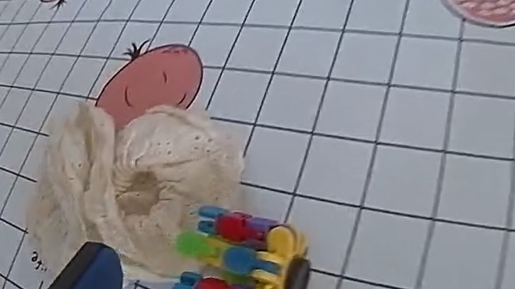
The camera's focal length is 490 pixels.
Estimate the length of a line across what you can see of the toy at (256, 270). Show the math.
Real size ≈ 4.7 cm
Endpoints: (176, 248), (307, 284)
Apparent size = √((307 - 176)² + (284 - 248)²) = 136 px
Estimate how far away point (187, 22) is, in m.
0.28
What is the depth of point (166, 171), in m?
0.20
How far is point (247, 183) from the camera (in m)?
0.21
